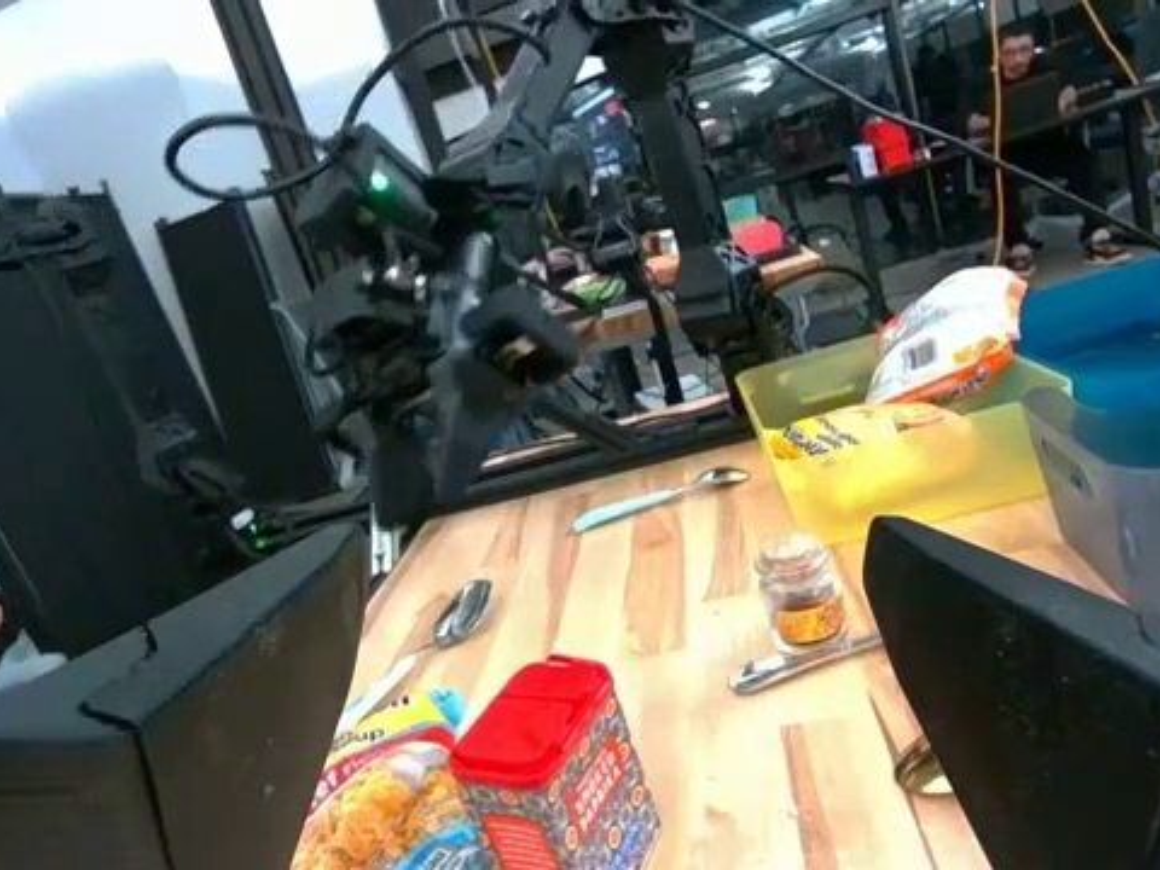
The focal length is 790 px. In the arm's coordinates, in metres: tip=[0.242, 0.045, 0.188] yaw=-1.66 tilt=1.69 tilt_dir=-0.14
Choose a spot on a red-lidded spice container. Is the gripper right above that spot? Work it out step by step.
Red-lidded spice container: at (547, 764)
Where the gripper would land: below the picture
Error right in the picture ≈ -0.062 m
Error up in the picture ≈ 0.140 m
Picture right, in the arm's axes = (cos(yaw), sin(yaw)) = (cos(-1.66), sin(-1.66)) = (-0.089, -0.996)
Picture up, in the arm's axes = (-sin(yaw), cos(yaw)) = (0.996, -0.089)
Move = error right × picture right + error up × picture up = -0.062 × (-0.089, -0.996) + 0.140 × (0.996, -0.089) = (0.145, 0.049) m
New position = tip + move = (0.242, 0.045) + (0.145, 0.049) = (0.387, 0.094) m
Length of the move = √(0.145² + 0.049²) = 0.153 m
Lined up (within 0.02 m)? 0.153 ≥ 0.02, so no
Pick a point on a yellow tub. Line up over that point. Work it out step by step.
Yellow tub: at (943, 472)
Where the gripper would land: below the picture
Error right in the picture ≈ 0.183 m
Error up in the picture ≈ 0.370 m
Picture right, in the arm's axes = (cos(yaw), sin(yaw)) = (cos(-1.66), sin(-1.66)) = (-0.089, -0.996)
Picture up, in the arm's axes = (-sin(yaw), cos(yaw)) = (0.996, -0.089)
Move = error right × picture right + error up × picture up = 0.183 × (-0.089, -0.996) + 0.370 × (0.996, -0.089) = (0.352, -0.215) m
New position = tip + move = (0.242, 0.045) + (0.352, -0.215) = (0.594, -0.170) m
Length of the move = √(0.352² + (-0.215)²) = 0.412 m
Lined up already (within 0.02 m)? 0.412 ≥ 0.02, so no
